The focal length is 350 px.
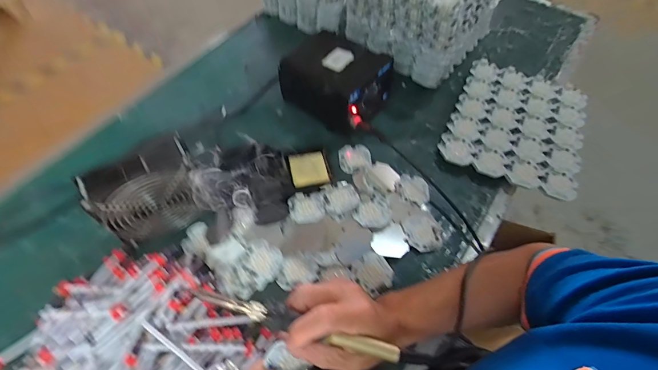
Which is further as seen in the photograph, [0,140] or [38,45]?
[38,45]

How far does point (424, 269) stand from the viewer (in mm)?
445

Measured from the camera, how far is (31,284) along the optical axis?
0.428 m

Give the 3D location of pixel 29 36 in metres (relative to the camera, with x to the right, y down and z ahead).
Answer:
(-1.600, -0.792, 1.877)

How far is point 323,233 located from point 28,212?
1.319 feet

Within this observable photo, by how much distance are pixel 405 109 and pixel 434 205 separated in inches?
7.20

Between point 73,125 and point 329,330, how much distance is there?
76.27 inches

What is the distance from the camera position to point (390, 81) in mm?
573

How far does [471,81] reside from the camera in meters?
0.596

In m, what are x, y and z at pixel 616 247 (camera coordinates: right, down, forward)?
(1.093, 0.238, 1.336)

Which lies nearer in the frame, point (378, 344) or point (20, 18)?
point (378, 344)

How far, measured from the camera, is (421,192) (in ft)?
1.647

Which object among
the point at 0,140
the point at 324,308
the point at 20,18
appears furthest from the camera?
the point at 20,18

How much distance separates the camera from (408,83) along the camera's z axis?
61.8cm

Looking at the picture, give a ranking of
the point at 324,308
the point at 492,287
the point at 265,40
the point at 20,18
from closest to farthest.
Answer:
the point at 324,308
the point at 492,287
the point at 265,40
the point at 20,18

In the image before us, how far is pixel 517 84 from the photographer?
23.66 inches

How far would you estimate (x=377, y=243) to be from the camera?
20.66 inches

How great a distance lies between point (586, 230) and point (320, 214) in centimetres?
133.6

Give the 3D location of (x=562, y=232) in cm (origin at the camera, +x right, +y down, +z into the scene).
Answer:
(91.3, 18.4, 137.5)

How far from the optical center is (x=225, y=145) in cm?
56.7

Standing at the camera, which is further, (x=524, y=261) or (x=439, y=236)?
(x=439, y=236)

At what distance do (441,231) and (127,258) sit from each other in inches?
15.74

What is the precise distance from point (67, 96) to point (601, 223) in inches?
92.30
